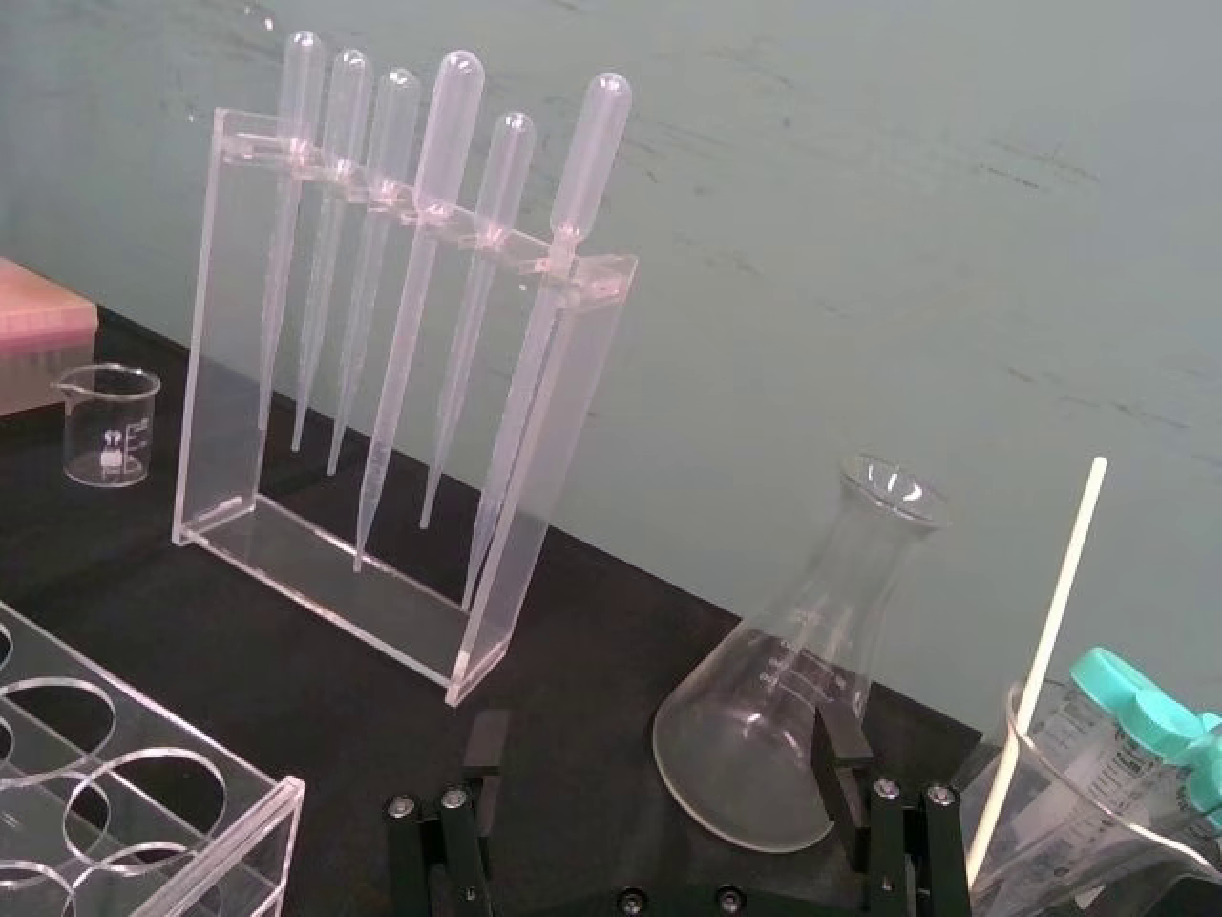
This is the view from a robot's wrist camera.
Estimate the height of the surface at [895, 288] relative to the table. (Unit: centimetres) ~17.5 cm.
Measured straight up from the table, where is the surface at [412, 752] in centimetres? ~0.0 cm.
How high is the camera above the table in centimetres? ~23.2 cm.
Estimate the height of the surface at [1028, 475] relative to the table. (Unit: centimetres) ~8.2 cm.
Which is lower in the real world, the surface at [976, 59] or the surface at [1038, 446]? The surface at [1038, 446].
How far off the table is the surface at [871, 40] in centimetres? ~32.8 cm.
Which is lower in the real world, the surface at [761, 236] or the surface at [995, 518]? The surface at [995, 518].
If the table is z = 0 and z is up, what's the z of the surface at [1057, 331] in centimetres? ~18.8 cm.
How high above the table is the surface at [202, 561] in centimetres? ~0.0 cm.
